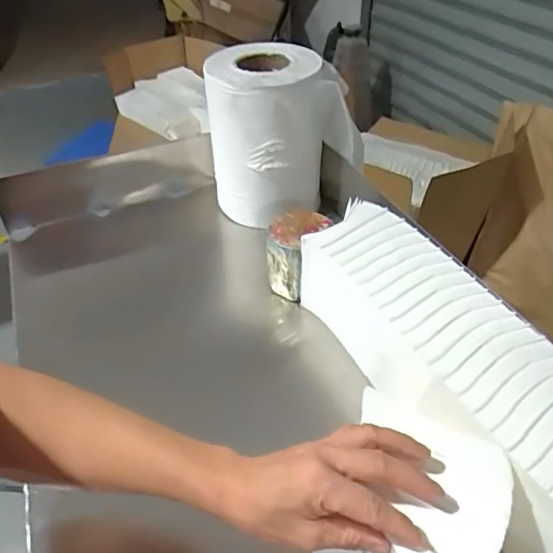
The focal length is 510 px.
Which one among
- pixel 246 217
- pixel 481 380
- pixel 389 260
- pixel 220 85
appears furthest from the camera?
pixel 246 217

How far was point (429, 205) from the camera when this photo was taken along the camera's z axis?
1428mm

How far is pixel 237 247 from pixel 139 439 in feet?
1.592

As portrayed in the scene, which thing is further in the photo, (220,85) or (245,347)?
(245,347)

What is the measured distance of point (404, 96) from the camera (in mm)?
2549

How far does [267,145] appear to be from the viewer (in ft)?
2.320

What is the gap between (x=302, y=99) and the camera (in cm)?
68.5

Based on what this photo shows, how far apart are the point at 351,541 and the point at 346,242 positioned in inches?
13.18

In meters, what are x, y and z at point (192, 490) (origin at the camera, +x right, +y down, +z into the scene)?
(-0.059, 0.151, 0.364)

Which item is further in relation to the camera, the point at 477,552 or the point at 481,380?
the point at 481,380

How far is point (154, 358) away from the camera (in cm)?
91.5

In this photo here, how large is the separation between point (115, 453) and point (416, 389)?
26.0cm

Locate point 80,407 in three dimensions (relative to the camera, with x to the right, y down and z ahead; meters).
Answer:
(-0.147, 0.098, 0.386)

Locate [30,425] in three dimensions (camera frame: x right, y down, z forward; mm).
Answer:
(-178, 107, 371)

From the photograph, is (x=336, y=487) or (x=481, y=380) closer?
(x=336, y=487)

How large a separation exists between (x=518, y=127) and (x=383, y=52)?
37.46 inches

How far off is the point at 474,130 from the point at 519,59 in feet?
1.343

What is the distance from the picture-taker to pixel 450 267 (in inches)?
21.88

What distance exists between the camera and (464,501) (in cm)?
37.0

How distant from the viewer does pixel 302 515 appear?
13.40 inches

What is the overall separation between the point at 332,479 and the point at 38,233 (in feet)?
2.189

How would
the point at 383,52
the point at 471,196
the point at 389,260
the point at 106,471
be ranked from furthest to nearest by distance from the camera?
the point at 383,52 → the point at 471,196 → the point at 389,260 → the point at 106,471

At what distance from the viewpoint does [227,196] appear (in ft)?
2.636
